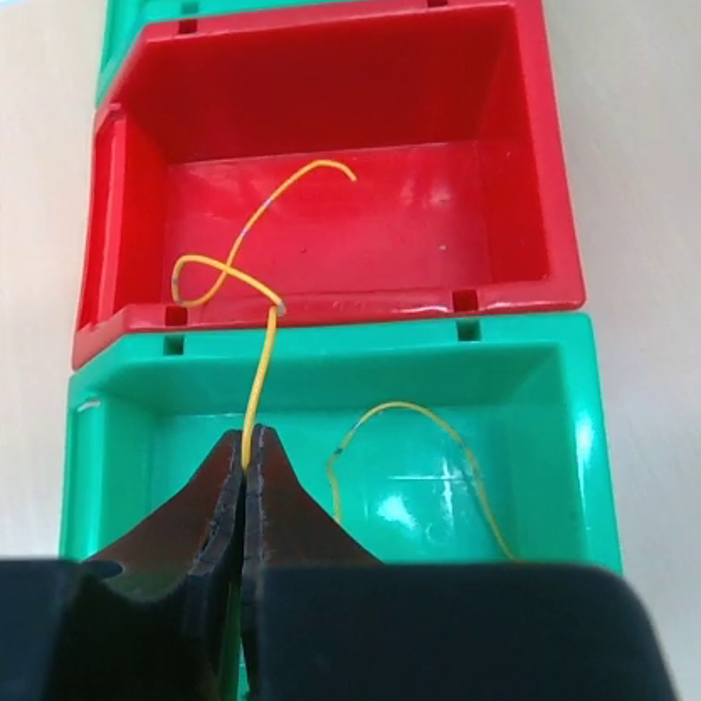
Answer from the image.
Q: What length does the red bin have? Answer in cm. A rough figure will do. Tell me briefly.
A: Measured end to end, the red bin is approximately 18 centimeters.
